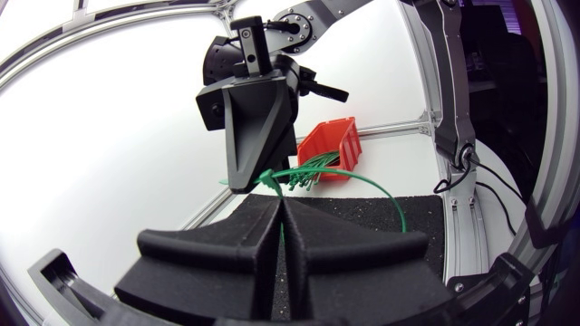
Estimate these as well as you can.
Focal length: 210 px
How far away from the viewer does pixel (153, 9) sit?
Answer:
I'd say 51.0 centimeters.
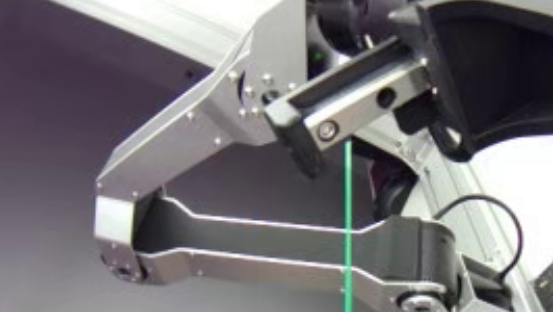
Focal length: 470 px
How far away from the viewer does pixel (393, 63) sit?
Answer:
I'd say 14.1 centimeters.
